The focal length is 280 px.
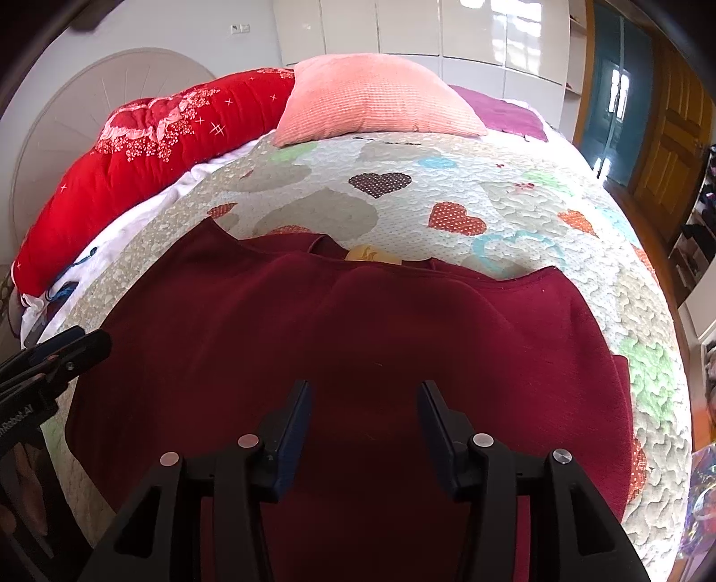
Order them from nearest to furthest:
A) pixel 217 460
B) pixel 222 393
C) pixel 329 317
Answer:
pixel 217 460, pixel 222 393, pixel 329 317

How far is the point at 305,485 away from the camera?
104 mm

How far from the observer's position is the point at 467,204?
0.28 meters

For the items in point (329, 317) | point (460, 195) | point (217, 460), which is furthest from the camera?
point (460, 195)

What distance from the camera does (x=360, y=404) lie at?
12.7cm

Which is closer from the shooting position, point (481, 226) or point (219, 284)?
point (219, 284)

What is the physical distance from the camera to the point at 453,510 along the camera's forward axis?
9.4 cm

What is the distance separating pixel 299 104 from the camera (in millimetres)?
396

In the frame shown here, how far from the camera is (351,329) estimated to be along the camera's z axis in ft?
0.51

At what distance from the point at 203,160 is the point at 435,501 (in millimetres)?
678

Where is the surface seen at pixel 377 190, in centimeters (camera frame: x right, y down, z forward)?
(2.1, -15.1, 30.4)

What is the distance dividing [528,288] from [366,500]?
0.17 meters

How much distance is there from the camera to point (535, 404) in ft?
0.39

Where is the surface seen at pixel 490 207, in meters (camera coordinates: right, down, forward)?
(0.148, -0.124, 0.269)

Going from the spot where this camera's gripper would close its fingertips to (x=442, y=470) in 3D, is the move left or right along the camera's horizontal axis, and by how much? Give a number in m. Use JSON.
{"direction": "right", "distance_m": 0.025}

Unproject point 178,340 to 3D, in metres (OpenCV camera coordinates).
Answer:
(-0.119, 0.015, 0.153)

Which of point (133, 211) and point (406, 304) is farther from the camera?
point (133, 211)

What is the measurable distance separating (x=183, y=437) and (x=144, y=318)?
0.346 ft

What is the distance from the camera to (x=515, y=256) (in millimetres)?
221

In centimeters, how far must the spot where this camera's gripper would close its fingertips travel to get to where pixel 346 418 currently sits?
1.4

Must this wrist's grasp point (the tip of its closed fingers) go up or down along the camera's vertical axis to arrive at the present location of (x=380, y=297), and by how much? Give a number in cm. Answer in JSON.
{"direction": "up", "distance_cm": 4.8}

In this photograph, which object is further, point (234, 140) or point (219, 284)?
point (234, 140)

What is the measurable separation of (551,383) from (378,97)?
0.51 meters

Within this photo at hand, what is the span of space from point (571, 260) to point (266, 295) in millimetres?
276

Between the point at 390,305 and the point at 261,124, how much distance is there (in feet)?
2.06

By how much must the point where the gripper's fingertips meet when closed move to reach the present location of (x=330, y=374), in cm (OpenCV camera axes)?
(-1.6, -0.7, 0.8)

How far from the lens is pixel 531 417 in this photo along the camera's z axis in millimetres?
113
